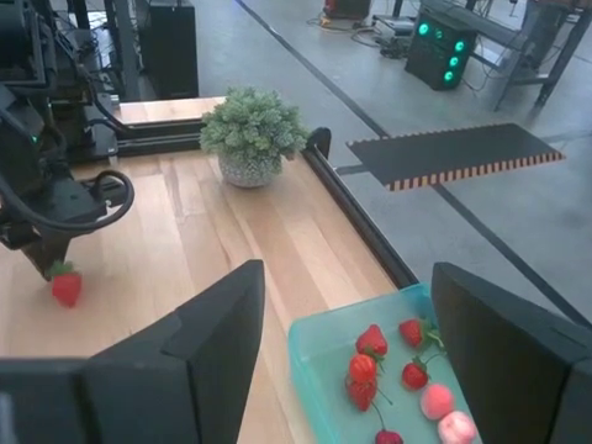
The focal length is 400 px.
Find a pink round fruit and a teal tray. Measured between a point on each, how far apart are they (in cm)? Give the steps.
Pink round fruit: at (438, 396), depth ~ 38.4 cm
Teal tray: at (323, 333), depth ~ 40.7 cm
Difference in the image plane ~ 12.2 cm
Depth difference = 40.7 - 38.4 = 2.3 cm
Straight-line distance = sqrt(difference in the image plane**2 + depth difference**2) = sqrt(12.2**2 + 2.3**2) = 12.4 cm
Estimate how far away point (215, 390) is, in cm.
6.9
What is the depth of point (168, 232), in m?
0.537
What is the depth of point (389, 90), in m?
3.403
